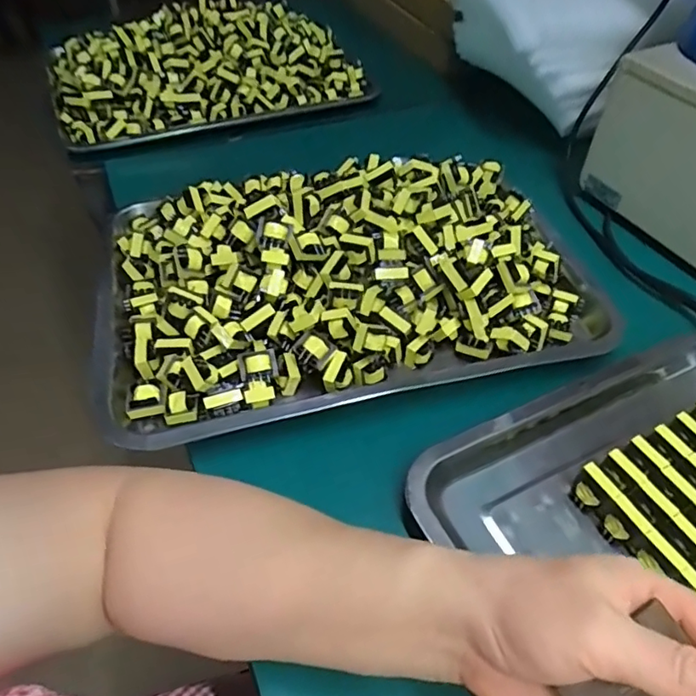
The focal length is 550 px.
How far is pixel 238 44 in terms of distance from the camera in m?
0.675

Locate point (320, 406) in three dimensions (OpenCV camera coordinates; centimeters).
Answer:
(-1.8, 3.8, 35.9)

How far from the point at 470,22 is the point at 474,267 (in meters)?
0.408

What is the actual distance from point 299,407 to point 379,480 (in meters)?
0.073

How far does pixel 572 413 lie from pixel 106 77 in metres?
0.629

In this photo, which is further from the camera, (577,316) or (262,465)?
(577,316)

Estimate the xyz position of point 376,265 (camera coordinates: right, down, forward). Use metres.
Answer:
(0.021, -0.061, 0.414)

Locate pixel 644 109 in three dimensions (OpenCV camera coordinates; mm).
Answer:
(255, -204, 473)

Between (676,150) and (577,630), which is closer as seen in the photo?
(577,630)

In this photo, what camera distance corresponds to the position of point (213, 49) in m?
0.675

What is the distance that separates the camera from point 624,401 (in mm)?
389

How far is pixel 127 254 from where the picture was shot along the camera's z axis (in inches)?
18.08

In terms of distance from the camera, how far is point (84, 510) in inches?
10.07

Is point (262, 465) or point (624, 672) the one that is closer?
point (624, 672)

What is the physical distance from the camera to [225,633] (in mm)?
251

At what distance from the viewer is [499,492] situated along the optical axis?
343mm

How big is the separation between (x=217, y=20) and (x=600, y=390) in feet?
2.041

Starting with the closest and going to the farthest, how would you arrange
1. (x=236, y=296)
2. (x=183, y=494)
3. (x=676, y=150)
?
(x=183, y=494) < (x=236, y=296) < (x=676, y=150)

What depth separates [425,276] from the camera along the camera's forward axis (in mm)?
412

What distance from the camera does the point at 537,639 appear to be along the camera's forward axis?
188mm

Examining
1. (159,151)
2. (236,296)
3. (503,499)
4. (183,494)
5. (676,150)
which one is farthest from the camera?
(159,151)

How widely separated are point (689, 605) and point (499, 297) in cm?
25.1

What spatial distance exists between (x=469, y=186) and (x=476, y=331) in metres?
0.149
